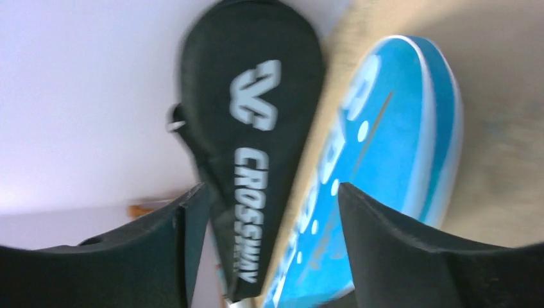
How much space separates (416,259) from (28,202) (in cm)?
105.5

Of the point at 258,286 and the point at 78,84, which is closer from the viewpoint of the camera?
the point at 78,84

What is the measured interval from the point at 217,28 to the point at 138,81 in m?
0.185

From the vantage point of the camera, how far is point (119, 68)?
423 millimetres

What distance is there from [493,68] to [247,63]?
0.277 m

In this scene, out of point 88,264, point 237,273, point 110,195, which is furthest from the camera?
point 110,195

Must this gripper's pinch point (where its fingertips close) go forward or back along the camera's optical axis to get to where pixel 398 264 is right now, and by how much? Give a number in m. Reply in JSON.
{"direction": "back", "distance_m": 0.069}

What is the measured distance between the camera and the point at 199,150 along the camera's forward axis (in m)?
0.443

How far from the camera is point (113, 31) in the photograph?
365mm

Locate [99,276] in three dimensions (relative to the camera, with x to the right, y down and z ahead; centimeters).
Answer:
(-3.8, 2.5, 5.9)

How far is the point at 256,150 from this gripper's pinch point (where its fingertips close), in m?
0.321

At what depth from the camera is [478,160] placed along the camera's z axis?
252 mm

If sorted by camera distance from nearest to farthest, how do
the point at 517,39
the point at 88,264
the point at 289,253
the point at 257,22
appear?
the point at 88,264, the point at 517,39, the point at 257,22, the point at 289,253

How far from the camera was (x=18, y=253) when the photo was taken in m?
0.043

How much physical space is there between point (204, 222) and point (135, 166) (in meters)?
0.660

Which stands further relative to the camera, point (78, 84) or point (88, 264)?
point (78, 84)

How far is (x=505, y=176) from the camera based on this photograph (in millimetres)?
234

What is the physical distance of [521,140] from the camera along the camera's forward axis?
22.3 centimetres

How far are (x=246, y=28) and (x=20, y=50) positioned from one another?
0.297 meters

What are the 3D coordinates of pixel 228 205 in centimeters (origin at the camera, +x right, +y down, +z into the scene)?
(-9.2, 8.7, 52.4)

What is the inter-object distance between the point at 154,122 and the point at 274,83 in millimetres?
288

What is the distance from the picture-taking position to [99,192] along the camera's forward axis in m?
0.833

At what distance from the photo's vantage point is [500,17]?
23.3 centimetres

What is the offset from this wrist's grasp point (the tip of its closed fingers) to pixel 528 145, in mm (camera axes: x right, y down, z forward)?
(203, -26, 70)

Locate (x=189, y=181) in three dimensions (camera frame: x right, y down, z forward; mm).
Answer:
(-281, 74, 893)

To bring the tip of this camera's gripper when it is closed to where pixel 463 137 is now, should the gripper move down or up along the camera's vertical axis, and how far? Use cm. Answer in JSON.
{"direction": "up", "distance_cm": 3.5}
